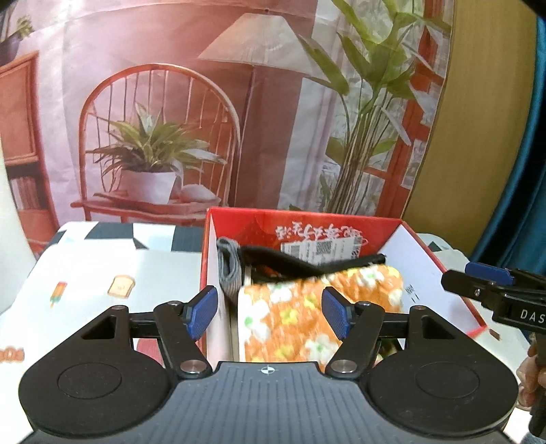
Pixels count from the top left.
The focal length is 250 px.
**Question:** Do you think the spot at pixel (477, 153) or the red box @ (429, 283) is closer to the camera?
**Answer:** red box @ (429, 283)

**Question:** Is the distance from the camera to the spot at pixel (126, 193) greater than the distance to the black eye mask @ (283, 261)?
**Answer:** yes

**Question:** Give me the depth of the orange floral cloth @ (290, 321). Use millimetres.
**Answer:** 263

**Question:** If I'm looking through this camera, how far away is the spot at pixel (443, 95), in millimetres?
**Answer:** 485

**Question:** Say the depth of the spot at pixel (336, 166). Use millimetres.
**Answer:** 591

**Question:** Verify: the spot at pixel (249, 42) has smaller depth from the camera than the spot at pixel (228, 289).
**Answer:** no

